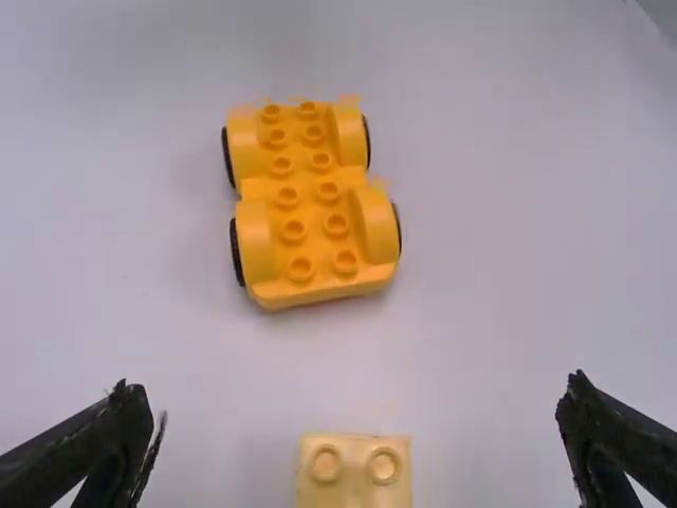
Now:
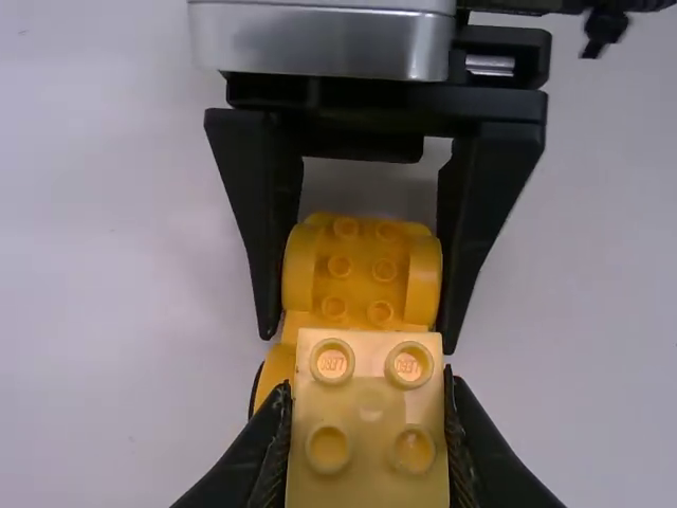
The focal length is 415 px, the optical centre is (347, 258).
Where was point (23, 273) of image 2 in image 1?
out of view
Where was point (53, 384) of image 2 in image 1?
[37, 256]
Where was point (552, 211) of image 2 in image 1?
[452, 85]
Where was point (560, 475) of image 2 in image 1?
[494, 248]
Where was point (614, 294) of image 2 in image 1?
[508, 132]
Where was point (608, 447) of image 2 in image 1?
[525, 225]
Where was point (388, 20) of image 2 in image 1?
out of view
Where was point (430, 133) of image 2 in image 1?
moved
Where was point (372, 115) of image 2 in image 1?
out of view
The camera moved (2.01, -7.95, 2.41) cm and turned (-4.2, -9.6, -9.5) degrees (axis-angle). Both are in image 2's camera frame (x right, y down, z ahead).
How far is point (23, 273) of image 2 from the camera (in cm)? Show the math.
Match in image 1: out of view, so can't triangulate
Depth by eye ≈ 17.6 cm
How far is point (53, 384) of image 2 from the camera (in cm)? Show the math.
Match in image 1: (37, 256)
Lens distortion: small
With the camera's turn undone = (37, 256) rotated by (4.2, 9.6, 9.5) degrees = (139, 186)
Shift in y = 186 − 384 = -198 px
Pixels from centre = 186 − 258 = -72 px
Depth = (focal length × move down − pixels from centre × move ahead) / shift = (415 × (-7.95) − (-72) × 2.41) / (-198) = (-3299.25 − (-173.52)) / (-198) = -3125.73 / (-198) = 15.8 cm
